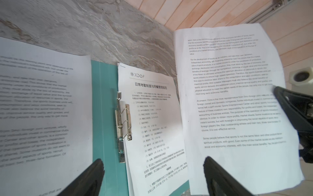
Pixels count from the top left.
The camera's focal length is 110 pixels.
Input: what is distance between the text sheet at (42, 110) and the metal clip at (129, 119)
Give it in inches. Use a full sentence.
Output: distance from the text sheet at (42, 110) to the metal clip at (129, 119) is roughly 5.3 in
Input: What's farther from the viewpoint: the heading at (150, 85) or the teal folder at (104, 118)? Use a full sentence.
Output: Of the heading at (150, 85) and the teal folder at (104, 118), the one farther from the camera is the heading.
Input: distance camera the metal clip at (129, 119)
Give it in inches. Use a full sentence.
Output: The metal clip at (129, 119) sits 8.9 in from the camera.
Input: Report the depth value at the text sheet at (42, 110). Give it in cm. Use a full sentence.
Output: The text sheet at (42, 110) is at a depth of 16.7 cm.
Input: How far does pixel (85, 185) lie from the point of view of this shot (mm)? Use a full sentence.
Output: Seen from the camera, pixel (85, 185) lies at a depth of 70 mm.
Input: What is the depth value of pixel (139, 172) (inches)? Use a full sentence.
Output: In camera coordinates, pixel (139, 172) has a depth of 8.8 in.
